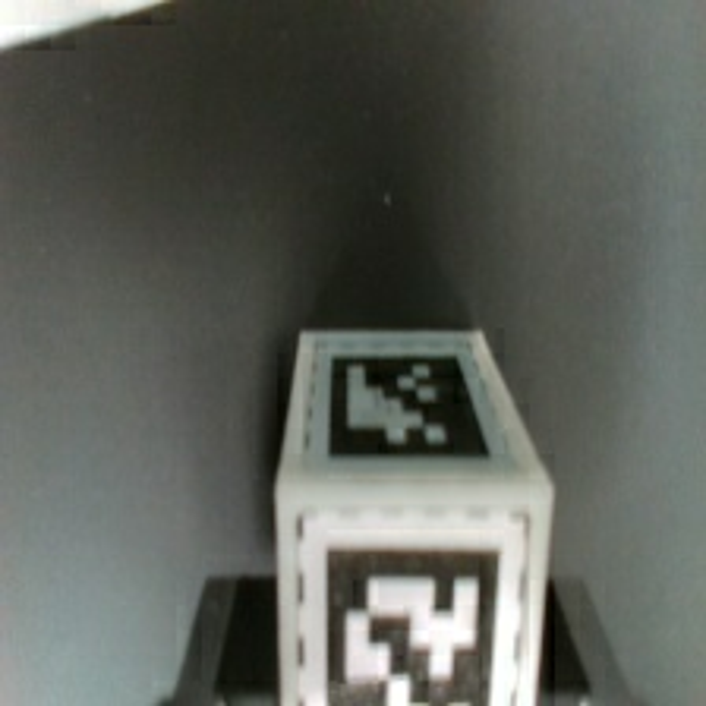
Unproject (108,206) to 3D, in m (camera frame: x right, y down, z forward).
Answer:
(-0.038, -0.012, 0.077)

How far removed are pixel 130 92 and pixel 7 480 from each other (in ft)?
0.143

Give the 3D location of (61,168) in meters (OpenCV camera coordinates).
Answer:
(-0.045, -0.015, 0.075)

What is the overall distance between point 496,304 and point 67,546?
0.078 m

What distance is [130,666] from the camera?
9.3 centimetres

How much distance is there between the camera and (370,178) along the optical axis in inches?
3.10

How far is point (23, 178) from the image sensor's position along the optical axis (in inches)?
2.96

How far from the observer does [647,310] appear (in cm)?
8.6

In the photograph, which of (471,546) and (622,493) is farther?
(622,493)

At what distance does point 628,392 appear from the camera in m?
0.089

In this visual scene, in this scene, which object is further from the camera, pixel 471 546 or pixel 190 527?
pixel 190 527

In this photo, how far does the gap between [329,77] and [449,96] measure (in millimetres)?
19

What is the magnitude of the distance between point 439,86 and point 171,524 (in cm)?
6.2

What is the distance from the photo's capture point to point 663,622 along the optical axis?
3.90 inches

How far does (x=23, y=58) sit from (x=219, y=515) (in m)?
0.050

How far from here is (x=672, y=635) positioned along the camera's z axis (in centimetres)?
10.0

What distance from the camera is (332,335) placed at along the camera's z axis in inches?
3.25

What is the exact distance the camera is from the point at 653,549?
96mm

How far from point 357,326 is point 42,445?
0.054 meters

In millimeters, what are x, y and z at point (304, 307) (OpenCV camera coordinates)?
(-9, -4, 82)

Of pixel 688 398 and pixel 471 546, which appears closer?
pixel 471 546
